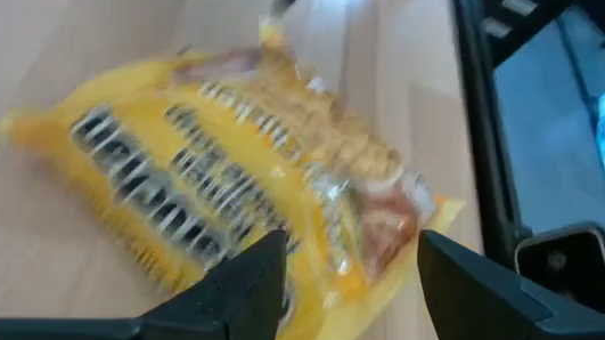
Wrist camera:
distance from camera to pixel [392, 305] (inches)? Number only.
6.7
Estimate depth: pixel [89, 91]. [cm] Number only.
13.6
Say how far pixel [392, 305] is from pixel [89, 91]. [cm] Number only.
15.4
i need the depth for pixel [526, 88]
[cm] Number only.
182.2
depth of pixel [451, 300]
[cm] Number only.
8.2
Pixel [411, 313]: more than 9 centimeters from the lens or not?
yep
